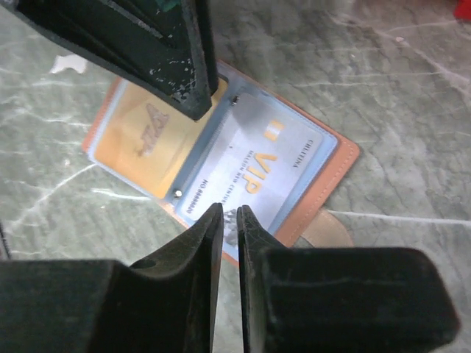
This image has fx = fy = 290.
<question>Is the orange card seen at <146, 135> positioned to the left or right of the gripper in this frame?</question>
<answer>Left</answer>
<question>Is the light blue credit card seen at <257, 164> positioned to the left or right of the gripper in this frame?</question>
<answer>Right</answer>
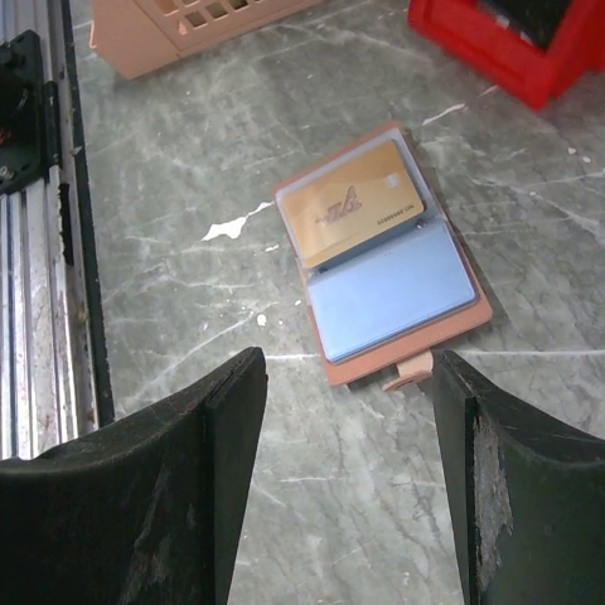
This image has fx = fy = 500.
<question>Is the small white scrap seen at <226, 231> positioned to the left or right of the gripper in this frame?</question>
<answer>Left</answer>
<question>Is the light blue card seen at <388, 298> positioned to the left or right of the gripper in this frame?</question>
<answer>Right</answer>
